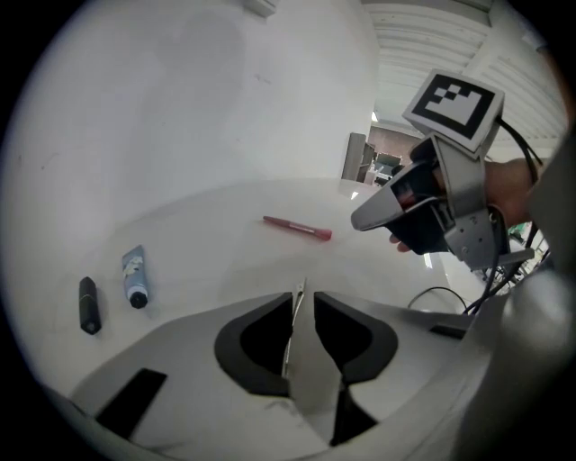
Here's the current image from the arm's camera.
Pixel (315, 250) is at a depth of 18.0 centimeters.
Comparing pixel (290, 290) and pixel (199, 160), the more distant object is pixel (199, 160).
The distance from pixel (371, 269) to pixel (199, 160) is 39.6 centimeters.
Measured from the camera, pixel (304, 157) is 57.7 centimeters away.
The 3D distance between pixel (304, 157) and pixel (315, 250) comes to 53.2 centimeters.
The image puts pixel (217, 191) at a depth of 30.9 centimeters.
